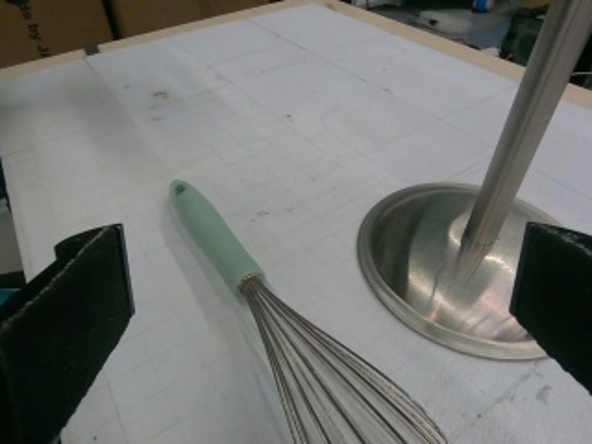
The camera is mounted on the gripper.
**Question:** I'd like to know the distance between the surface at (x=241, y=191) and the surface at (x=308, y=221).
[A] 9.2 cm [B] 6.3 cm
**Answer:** [B] 6.3 cm

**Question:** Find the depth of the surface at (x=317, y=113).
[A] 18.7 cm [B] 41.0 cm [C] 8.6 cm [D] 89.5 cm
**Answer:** [B] 41.0 cm

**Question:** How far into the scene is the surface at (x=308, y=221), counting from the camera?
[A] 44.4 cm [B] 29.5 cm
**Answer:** [B] 29.5 cm

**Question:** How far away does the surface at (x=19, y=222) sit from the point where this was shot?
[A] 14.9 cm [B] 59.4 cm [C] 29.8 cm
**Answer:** [C] 29.8 cm

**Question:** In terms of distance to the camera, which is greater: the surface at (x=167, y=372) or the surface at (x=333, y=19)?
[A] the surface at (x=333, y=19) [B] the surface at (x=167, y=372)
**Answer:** [A] the surface at (x=333, y=19)

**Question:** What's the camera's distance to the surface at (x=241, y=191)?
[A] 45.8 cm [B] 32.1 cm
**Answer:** [B] 32.1 cm

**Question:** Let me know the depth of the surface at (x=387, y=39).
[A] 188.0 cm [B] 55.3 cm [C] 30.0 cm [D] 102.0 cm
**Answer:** [B] 55.3 cm

